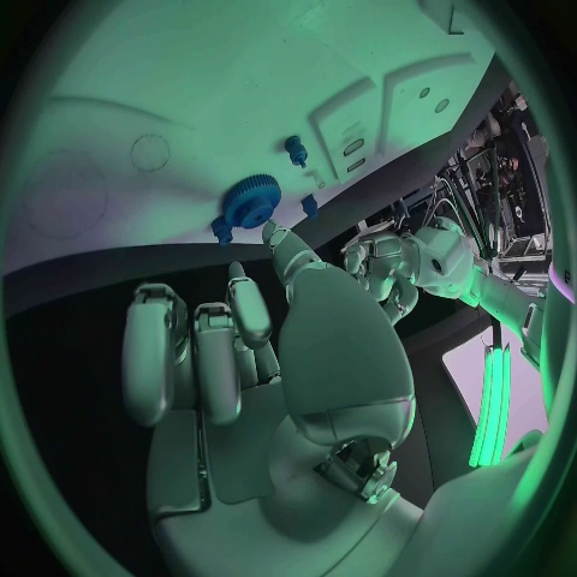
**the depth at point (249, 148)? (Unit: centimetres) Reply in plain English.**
The depth is 10 centimetres.

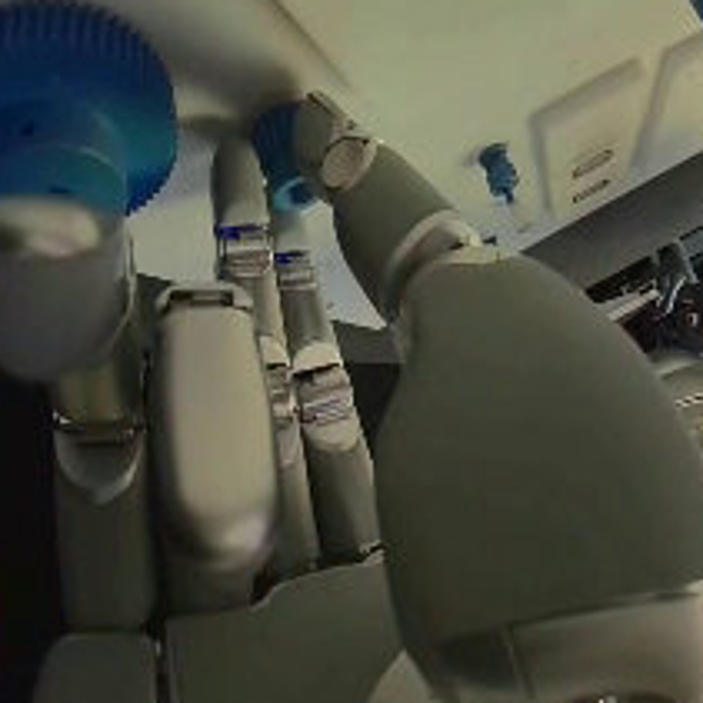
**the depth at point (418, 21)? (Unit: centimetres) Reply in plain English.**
The depth is 9 centimetres.

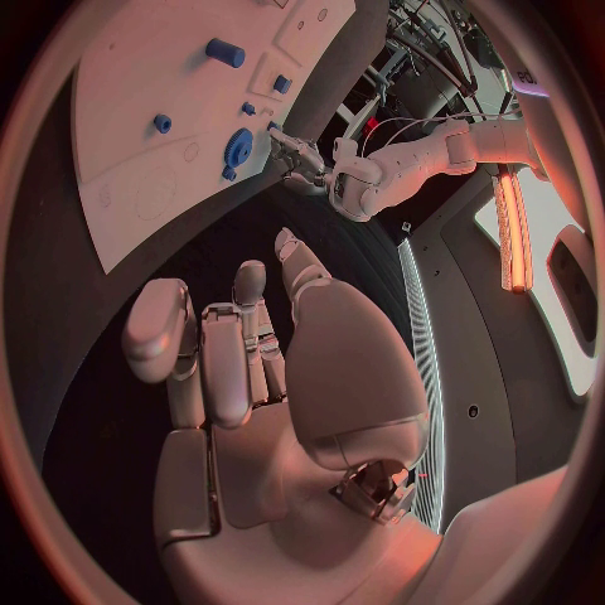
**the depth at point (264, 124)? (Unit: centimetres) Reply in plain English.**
The depth is 25 centimetres.

